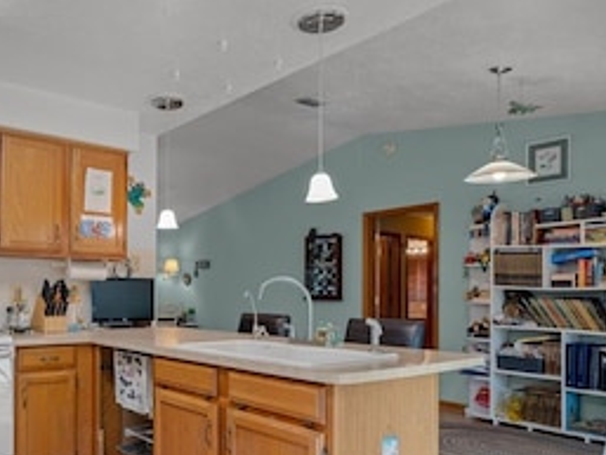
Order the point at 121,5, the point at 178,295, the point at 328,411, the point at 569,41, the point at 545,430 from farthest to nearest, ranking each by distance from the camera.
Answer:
the point at 178,295
the point at 545,430
the point at 569,41
the point at 121,5
the point at 328,411

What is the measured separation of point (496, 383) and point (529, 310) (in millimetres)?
703

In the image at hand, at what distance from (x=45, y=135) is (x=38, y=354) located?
1.39m

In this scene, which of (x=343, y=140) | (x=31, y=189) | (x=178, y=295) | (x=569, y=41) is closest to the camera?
(x=31, y=189)

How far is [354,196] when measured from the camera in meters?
6.89

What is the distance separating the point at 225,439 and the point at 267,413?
0.28m

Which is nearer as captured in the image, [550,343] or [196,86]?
[196,86]

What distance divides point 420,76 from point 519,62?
2.08 feet

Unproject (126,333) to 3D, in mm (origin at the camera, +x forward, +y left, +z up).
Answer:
(3242, 1109, -658)

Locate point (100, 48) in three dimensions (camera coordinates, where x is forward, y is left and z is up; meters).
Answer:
(2.93, 1.11, 0.95)

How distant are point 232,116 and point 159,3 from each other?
3.03m

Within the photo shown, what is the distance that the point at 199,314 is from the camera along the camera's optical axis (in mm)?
8813

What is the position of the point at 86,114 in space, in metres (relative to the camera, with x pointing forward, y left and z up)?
(3.69, 1.51, 0.77)

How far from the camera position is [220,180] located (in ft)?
25.5

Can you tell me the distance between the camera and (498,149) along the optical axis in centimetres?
429

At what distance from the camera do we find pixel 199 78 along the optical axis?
3.51 metres

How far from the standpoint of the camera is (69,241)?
3.36 meters

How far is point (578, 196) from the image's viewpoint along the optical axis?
538 centimetres

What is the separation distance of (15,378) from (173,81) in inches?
79.8

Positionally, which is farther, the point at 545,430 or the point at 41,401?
the point at 545,430

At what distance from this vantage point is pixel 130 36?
9.35ft

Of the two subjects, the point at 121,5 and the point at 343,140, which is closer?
the point at 121,5

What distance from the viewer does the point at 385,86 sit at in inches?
190
